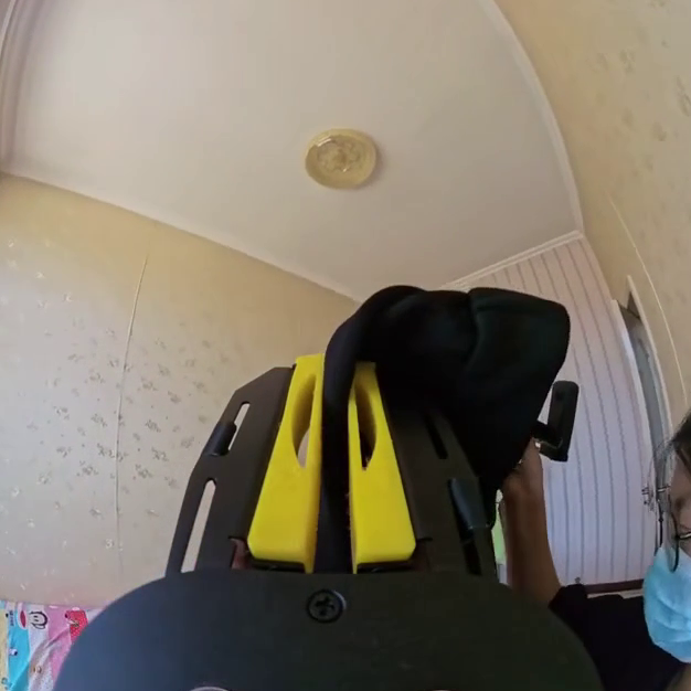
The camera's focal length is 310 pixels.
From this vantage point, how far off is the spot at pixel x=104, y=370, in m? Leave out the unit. 1.390
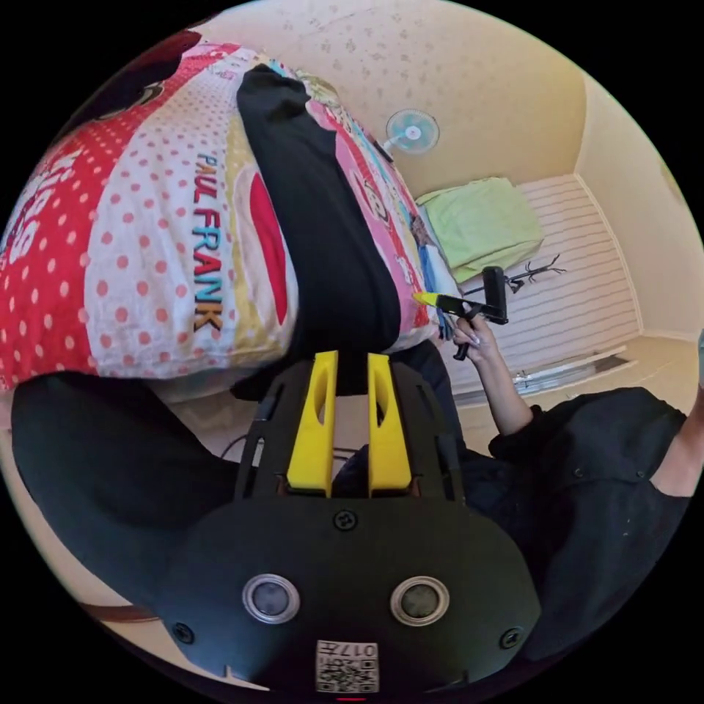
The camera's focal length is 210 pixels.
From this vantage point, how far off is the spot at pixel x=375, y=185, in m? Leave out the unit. 0.520
